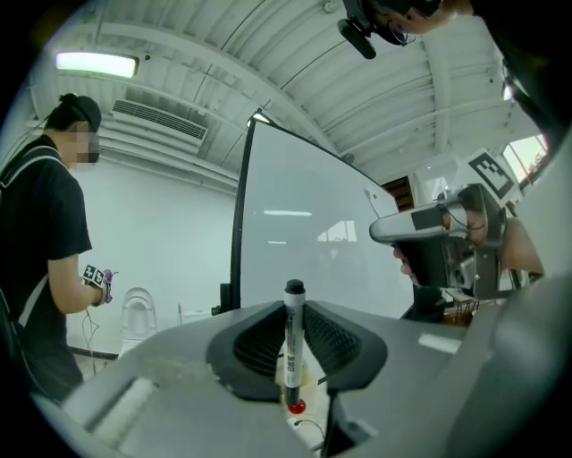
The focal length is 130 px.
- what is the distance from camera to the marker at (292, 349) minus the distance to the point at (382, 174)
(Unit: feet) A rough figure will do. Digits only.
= -6
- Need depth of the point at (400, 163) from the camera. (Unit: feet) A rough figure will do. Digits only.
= 5
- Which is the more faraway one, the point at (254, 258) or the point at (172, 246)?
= point at (172, 246)
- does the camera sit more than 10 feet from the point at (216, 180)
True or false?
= False.
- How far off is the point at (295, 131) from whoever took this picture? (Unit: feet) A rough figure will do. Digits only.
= 5
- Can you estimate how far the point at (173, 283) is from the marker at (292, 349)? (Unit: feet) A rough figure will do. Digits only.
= 7
